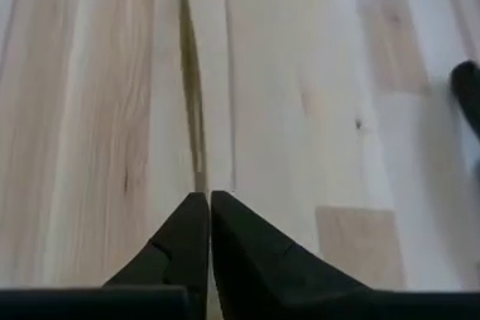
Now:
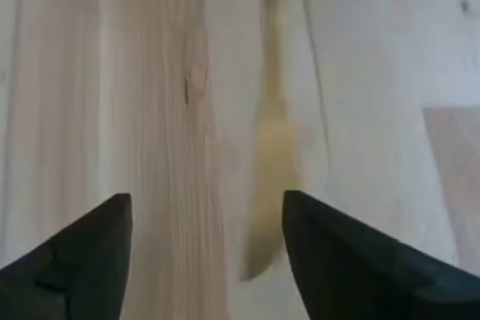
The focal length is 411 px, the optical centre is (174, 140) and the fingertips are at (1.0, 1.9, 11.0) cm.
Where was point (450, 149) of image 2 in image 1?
[334, 242]
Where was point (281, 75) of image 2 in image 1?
[205, 170]
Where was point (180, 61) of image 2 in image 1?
[123, 152]
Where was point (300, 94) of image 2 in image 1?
[217, 185]
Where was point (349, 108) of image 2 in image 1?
[256, 202]
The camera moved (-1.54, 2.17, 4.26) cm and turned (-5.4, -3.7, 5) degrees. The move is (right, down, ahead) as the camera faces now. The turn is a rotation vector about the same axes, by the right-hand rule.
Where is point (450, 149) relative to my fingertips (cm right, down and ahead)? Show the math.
Match in image 1: (334, 242)
Lens distortion: small
With the camera's turn undone = (334, 242) rotated by (5.4, 3.7, -5) degrees = (369, 188)
Parallax in x = 369 - 450 = -81 px
Pixels from centre = 369 - 174 = 195 px
Depth = (focal length * move right - pixels from centre * move ahead) / parallax = (411 * (-1.54) - 195 * 4.26) / (-81) = (-632.94 - 830.7) / (-81) = -1463.64 / (-81) = 18.1 cm
Right of the camera = (x - centre x) * depth / focal length = (450 - 174) * 18.1 / 411 = 12.2 cm
Down from the camera = (y - centre y) * depth / focal length = (149 - 140) * 18.1 / 411 = 0.4 cm
Offset = (right, down, depth) - fingertips = (12.2, 0.4, 18.1) - (1.0, 1.9, 11.0) = (11.2, -1.5, 7.1) cm
Is that point where the fingertips would close? no
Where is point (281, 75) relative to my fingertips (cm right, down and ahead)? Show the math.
Match in image 1: (205, 170)
Lens distortion: small
With the camera's turn undone = (205, 170) rotated by (5.4, 3.7, -5) degrees = (233, 127)
Parallax in y = 127 - 75 = 52 px
Pixels from centre = 127 - 140 = -13 px
Depth = (focal length * move down - pixels from centre * move ahead) / parallax = (411 * 2.17 - (-13) * 4.26) / 52 = (891.87 - (-55.38)) / 52 = 947.25 / 52 = 18.2 cm
Right of the camera = (x - centre x) * depth / focal length = (281 - 174) * 18.2 / 411 = 4.7 cm
Down from the camera = (y - centre y) * depth / focal length = (75 - 140) * 18.2 / 411 = -2.9 cm
Offset = (right, down, depth) - fingertips = (4.7, -2.9, 18.2) - (1.0, 1.9, 11.0) = (3.7, -4.8, 7.2) cm
Is that point where the fingertips would close? no
